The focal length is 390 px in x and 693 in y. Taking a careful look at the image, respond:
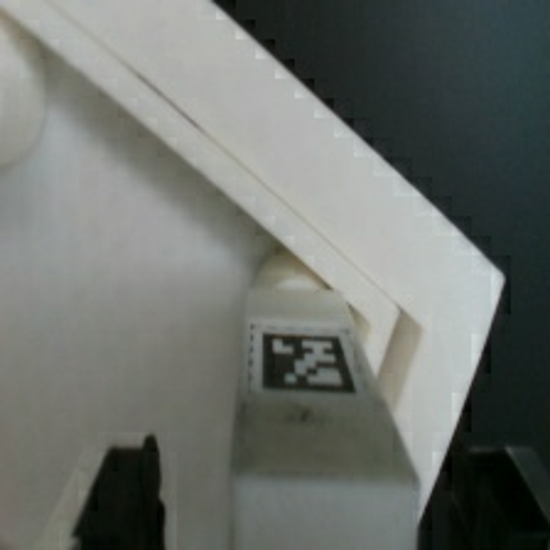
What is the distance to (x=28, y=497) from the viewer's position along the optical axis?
15.6 centimetres

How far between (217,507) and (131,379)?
4.5 cm

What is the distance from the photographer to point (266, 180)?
0.118 meters

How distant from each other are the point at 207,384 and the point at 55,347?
5.8 centimetres

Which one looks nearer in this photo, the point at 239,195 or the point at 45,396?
the point at 239,195

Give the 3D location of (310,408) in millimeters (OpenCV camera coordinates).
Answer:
(6, 14, 72)

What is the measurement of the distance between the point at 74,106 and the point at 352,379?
114 millimetres

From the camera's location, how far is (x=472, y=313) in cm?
12.8

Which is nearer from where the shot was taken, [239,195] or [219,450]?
[239,195]

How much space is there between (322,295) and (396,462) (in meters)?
0.061

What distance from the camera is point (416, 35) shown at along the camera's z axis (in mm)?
142

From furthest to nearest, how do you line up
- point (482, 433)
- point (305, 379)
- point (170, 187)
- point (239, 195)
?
point (482, 433) > point (170, 187) > point (239, 195) > point (305, 379)

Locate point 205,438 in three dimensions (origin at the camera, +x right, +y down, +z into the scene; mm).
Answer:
(-30, 38, 155)

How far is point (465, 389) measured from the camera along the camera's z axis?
131 mm

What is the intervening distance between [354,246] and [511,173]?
74 mm

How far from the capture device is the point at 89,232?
5.63 inches

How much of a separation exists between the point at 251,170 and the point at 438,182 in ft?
0.252

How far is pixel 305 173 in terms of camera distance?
4.65 inches

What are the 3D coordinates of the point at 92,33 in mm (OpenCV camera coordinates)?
(-53, -38, 111)

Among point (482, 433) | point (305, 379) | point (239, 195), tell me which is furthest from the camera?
point (482, 433)

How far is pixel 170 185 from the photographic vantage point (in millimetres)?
142

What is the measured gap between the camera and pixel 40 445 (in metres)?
0.154

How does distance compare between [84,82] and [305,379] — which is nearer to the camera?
[305,379]
